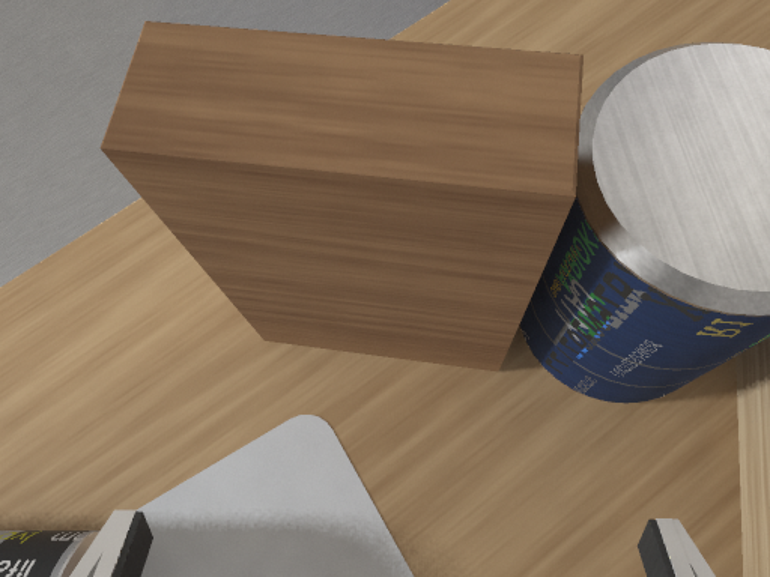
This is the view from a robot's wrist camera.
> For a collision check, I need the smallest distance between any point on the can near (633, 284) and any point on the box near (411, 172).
0.4 centimeters
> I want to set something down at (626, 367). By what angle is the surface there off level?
90 deg
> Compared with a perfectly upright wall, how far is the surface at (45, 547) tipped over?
34 deg
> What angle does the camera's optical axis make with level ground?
69 deg
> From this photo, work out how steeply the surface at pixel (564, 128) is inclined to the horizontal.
0 deg
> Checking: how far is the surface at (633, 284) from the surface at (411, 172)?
6.3 centimeters
